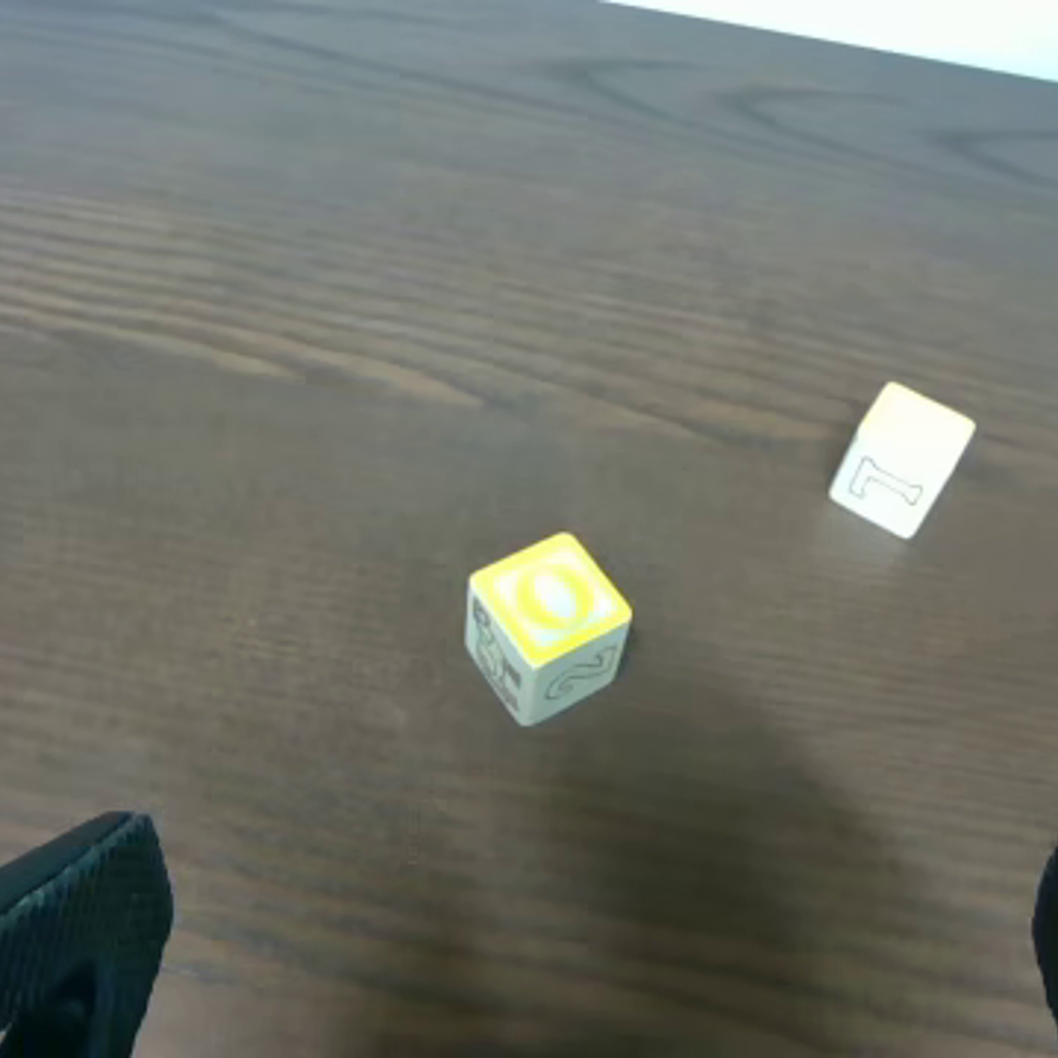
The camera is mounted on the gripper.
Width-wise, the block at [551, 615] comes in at 3.9 centimeters.
